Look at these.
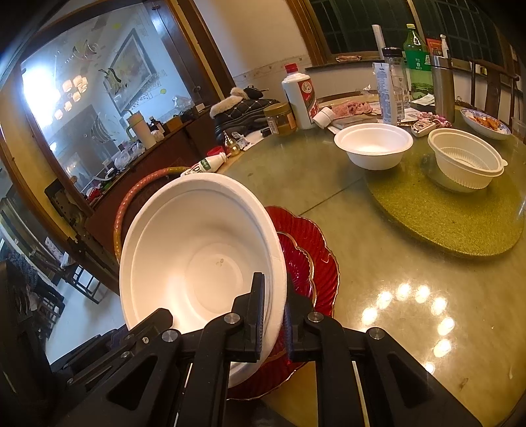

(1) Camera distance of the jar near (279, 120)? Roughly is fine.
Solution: Somewhere near 47 cm.
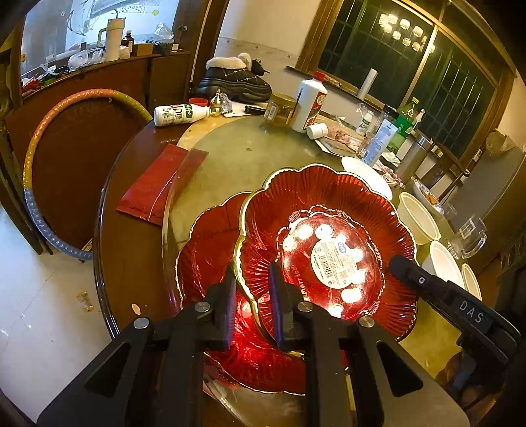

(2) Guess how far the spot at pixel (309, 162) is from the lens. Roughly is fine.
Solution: It's about 46 cm away.
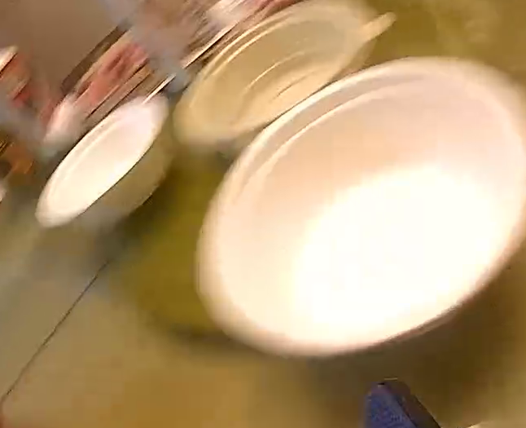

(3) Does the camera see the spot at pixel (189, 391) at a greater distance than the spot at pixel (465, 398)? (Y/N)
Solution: Y
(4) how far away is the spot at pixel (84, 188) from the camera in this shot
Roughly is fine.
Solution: Looks like 44 cm.
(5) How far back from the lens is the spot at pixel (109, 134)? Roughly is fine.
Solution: Roughly 45 cm.
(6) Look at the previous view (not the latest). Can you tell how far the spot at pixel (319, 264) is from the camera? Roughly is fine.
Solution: I'd say 15 cm.
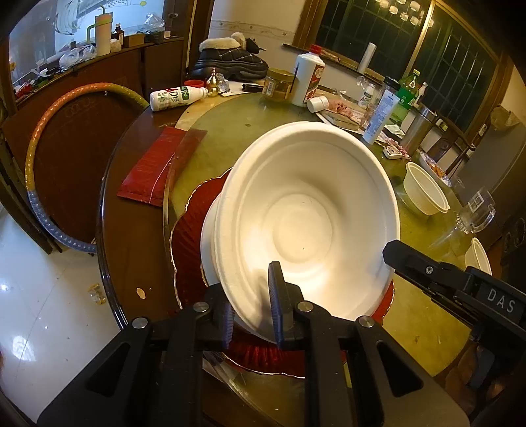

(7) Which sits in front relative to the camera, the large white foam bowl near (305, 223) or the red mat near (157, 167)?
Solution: It looks like the large white foam bowl is nearer.
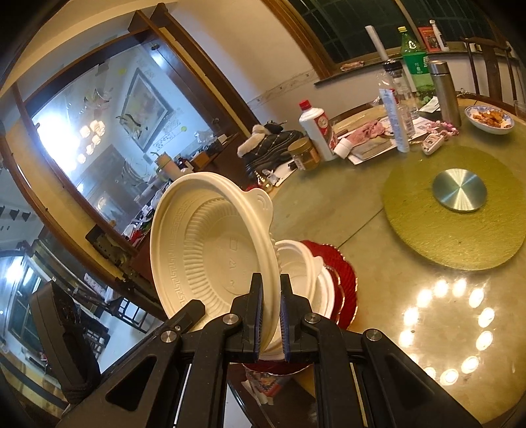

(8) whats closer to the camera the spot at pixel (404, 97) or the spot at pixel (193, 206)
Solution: The closer one is the spot at pixel (193, 206).
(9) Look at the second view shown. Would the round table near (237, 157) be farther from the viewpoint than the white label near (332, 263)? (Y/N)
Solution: Y
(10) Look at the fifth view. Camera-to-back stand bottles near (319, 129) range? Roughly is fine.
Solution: Close to 48 cm.
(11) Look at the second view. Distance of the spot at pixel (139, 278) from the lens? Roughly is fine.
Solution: Looks like 20 cm.
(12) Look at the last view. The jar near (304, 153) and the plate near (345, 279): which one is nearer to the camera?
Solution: It looks like the plate is nearer.
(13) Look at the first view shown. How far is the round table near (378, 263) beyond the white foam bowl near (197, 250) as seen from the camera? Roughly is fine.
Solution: It's 4 cm farther away.
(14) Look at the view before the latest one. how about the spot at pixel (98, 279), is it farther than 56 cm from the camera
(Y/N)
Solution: Y
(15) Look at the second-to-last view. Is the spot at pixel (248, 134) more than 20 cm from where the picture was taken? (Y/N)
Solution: Y
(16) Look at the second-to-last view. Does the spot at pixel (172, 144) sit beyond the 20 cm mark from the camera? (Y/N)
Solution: Y
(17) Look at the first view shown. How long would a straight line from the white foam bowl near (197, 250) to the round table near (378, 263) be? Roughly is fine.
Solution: That's roughly 20 cm.
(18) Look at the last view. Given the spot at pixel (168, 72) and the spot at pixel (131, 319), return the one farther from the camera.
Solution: The spot at pixel (131, 319) is deeper.
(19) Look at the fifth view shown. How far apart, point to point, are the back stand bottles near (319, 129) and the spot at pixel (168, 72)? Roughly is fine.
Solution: My estimate is 168 cm.
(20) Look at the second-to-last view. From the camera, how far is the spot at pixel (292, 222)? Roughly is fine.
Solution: 15 cm, roughly.
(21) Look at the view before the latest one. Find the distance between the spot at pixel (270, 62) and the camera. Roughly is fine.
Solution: Looks like 136 cm.
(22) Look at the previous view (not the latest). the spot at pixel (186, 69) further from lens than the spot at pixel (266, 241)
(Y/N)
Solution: Y
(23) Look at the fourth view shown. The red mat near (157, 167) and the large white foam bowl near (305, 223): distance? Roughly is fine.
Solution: The distance is about 23 cm.
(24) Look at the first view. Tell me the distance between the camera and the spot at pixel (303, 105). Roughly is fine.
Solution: About 44 cm.
